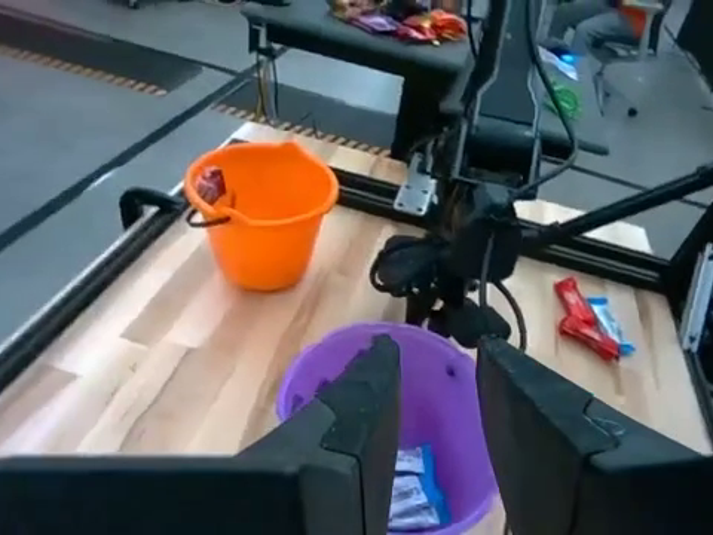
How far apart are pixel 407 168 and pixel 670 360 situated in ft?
1.699

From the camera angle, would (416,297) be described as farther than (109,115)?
No

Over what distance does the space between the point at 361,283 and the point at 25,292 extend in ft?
4.914

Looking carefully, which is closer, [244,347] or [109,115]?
[244,347]

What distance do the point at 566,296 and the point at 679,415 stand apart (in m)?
0.200

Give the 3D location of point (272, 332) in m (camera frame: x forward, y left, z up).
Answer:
(0.567, 0.096, -0.075)

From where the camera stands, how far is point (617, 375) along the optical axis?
0.574 meters

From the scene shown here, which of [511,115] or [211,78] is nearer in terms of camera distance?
[511,115]

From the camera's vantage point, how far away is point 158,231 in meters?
0.663

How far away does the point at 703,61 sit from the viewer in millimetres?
4007

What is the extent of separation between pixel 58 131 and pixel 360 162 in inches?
85.16

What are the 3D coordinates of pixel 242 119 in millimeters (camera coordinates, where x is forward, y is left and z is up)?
(2736, 625, 820)

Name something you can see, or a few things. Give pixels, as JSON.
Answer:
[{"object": "purple bucket", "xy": [407, 401]}]

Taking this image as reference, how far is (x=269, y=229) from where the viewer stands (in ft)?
1.671

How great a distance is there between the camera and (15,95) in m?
2.624

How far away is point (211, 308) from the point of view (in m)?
0.582

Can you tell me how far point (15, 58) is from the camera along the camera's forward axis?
9.585 ft

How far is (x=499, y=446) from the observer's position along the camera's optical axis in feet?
0.284
